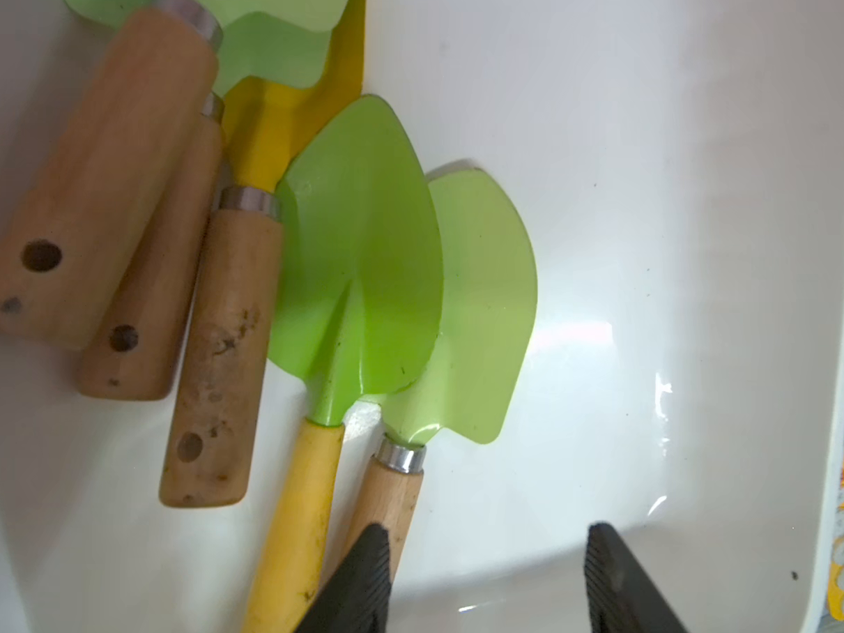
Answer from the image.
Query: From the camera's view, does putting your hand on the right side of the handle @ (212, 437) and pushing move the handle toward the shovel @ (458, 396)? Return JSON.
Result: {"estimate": "no"}
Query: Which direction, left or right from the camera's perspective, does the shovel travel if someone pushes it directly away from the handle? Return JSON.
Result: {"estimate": "right"}
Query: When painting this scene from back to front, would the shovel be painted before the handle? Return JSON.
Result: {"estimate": "yes"}
